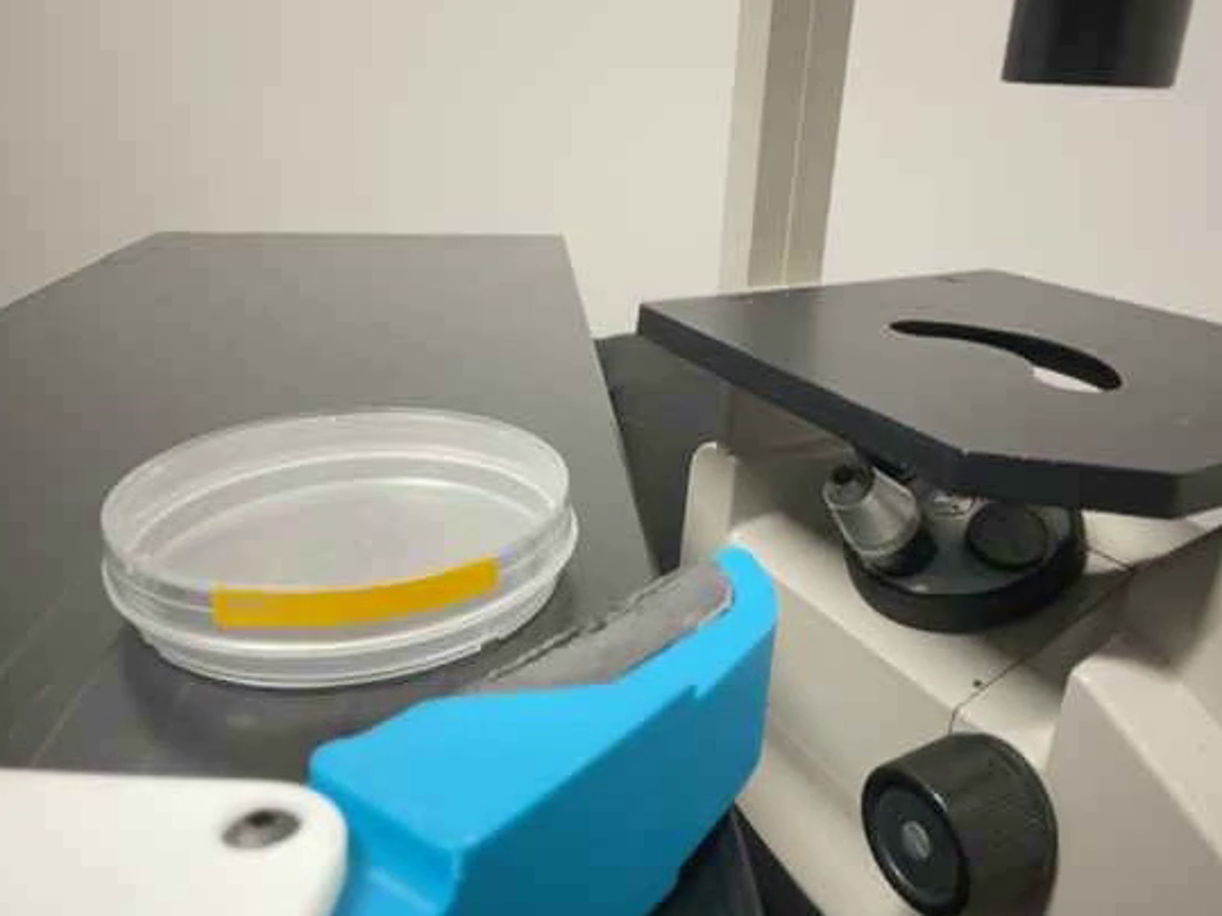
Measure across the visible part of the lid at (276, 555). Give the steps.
Actual span ≈ 9.1 cm
Edge pixels: (104, 576), (577, 521)
Span in pixels = √((577 - 104)² + (576 - 521)²) = 476 px
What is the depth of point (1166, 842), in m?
0.235
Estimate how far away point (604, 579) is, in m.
0.218
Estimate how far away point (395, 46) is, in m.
1.019
